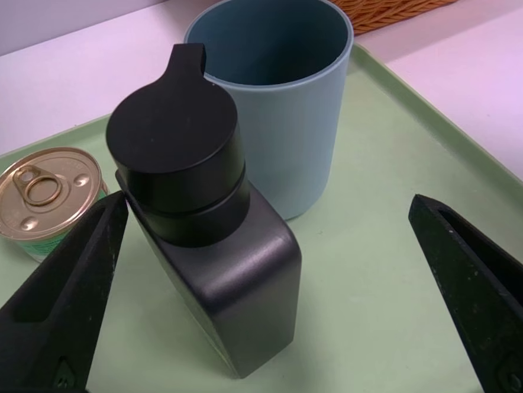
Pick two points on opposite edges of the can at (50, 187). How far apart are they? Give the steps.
Real span ≈ 6.7 cm
Edges: (3, 237), (85, 151)
Apparent span = sqrt((85 - 3)^2 + (237 - 151)^2) = 119 px
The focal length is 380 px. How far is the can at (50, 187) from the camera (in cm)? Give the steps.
Depth = focal length * real span / apparent span = 380 * 6.7 / 119 = 21.4 cm
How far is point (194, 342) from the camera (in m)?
0.197
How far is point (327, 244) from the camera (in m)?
0.221
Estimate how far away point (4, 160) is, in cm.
27.2
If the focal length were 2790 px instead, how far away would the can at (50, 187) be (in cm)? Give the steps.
Depth = focal length * real span / apparent span = 2790 * 6.7 / 119 = 157.1 cm
